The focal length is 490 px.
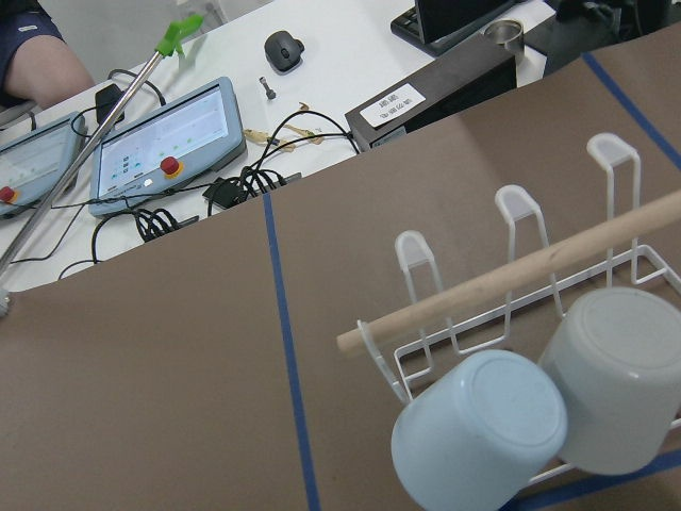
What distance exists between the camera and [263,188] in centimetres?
69.4

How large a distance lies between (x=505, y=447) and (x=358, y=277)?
283 millimetres

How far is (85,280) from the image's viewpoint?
62.5cm

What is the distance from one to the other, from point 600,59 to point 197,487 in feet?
1.942

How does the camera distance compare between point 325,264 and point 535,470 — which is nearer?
point 535,470

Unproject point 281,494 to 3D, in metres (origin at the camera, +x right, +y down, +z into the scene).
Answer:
(-0.049, 0.196, 0.400)

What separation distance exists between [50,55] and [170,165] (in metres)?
0.723

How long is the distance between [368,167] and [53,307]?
42.9 cm

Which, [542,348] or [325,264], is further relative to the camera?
[325,264]

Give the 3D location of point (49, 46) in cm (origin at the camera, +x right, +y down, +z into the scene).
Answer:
(-74.4, -52.8, 124.6)

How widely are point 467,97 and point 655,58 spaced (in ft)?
0.707

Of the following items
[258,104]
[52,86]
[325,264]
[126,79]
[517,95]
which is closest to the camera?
[325,264]

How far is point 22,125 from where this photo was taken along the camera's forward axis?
1.170m

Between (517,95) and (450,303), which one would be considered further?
(517,95)

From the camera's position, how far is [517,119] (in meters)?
0.533

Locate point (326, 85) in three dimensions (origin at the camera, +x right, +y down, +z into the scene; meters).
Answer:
(-0.027, -0.293, 0.857)

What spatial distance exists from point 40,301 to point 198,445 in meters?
0.334

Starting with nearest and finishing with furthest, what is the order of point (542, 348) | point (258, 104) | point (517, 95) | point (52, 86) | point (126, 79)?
1. point (542, 348)
2. point (517, 95)
3. point (258, 104)
4. point (126, 79)
5. point (52, 86)

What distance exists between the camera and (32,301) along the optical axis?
2.085ft

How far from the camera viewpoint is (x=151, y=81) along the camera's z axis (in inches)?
42.40

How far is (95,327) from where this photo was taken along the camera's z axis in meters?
0.574

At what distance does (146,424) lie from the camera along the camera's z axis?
47.9 centimetres

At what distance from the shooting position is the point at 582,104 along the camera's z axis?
51.3cm
